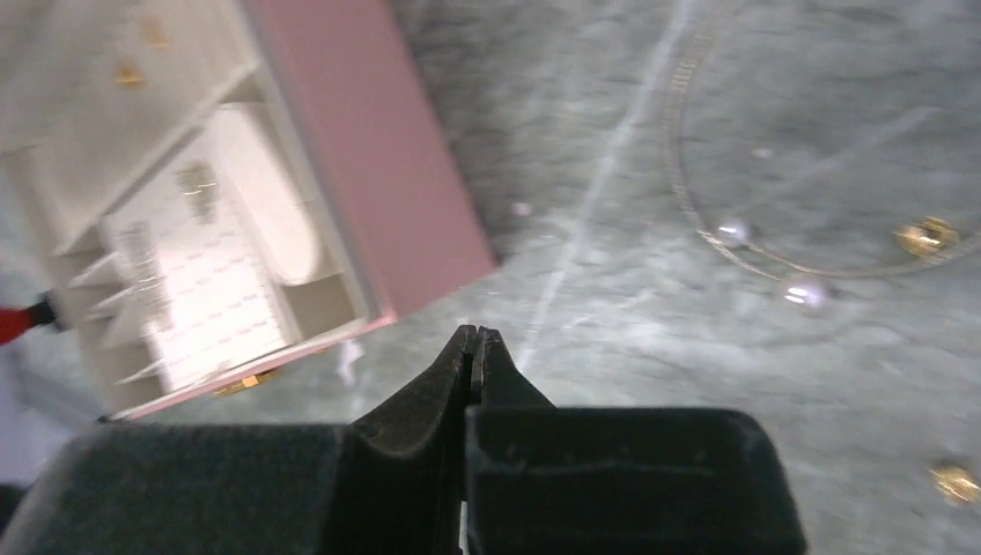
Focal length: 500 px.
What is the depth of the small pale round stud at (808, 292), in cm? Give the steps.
Actual size ~ 1.6 cm
Endpoints: (786, 279), (826, 303)
Size in the image = sqrt((826 - 786)**2 + (303 - 279)**2) = 47 px
Distance from the camera = focal length * actual size / size in the image = 500 * 1.6 / 47 = 17.0 cm
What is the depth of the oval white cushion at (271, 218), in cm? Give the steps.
Actual size ~ 6.9 cm
Endpoints: (224, 105), (299, 283)
Size in the image = sqrt((299 - 224)**2 + (283 - 105)**2) = 193 px
Distance from the camera = focal length * actual size / size in the image = 500 * 6.9 / 193 = 17.9 cm
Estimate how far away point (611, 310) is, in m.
0.220
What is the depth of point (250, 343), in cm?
21.5
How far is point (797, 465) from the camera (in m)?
0.199
